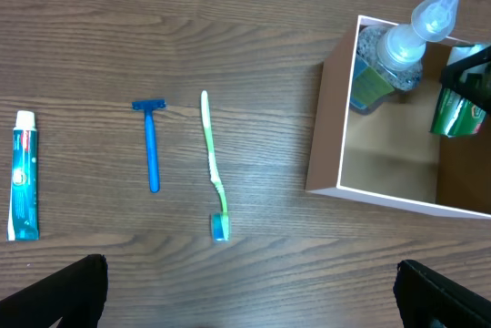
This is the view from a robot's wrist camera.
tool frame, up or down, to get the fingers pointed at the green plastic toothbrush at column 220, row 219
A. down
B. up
A.
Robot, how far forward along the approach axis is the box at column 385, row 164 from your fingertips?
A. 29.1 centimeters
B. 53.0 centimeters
A.
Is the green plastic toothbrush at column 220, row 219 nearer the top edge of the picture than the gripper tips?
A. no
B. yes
B.
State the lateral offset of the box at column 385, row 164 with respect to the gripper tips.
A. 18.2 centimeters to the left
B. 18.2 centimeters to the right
B.
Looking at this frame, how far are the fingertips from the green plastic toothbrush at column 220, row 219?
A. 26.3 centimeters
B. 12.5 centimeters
A.
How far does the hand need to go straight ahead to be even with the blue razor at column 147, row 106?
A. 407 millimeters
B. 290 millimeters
B.
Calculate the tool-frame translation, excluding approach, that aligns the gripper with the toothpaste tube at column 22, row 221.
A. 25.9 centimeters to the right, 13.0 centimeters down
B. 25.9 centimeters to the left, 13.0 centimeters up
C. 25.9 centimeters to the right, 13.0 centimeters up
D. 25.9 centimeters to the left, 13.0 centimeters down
D.
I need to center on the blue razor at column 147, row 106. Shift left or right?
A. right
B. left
B.
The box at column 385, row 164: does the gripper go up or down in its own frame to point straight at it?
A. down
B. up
A.
